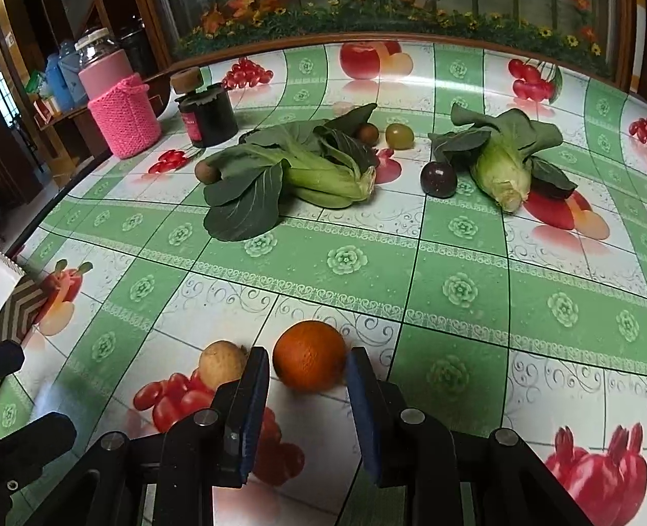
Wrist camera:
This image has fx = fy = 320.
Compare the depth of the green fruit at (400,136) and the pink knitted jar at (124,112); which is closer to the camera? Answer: It's the green fruit.
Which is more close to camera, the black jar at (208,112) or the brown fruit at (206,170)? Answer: That's the brown fruit.
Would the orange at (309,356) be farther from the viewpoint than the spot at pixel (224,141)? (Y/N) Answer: N.
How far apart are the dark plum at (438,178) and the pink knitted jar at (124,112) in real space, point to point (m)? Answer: Straight line: 0.365 meters.
